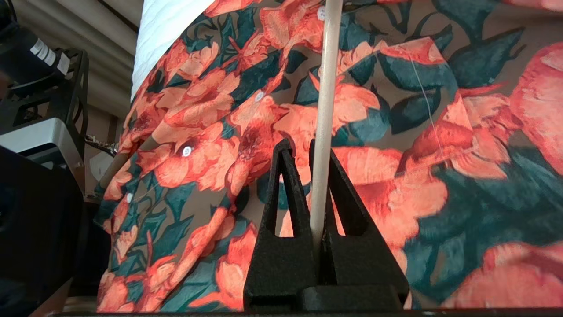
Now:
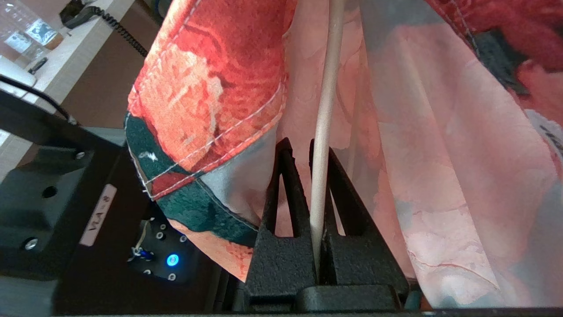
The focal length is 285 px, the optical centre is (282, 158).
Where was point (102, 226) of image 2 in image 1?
out of view
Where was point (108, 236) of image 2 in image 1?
out of view
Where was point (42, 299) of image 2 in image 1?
out of view
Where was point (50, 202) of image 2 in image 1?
out of view
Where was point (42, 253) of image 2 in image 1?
out of view
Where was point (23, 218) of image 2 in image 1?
out of view
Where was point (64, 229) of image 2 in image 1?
out of view
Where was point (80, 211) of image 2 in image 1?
out of view
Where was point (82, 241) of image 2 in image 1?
out of view
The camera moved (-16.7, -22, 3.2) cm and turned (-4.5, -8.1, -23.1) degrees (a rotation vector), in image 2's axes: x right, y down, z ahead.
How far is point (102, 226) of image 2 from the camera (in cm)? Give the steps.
In image 1: out of view, so can't triangulate
Depth ≈ 19.6 cm
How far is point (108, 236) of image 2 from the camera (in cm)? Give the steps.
In image 1: out of view, so can't triangulate
Depth ≈ 20.1 cm
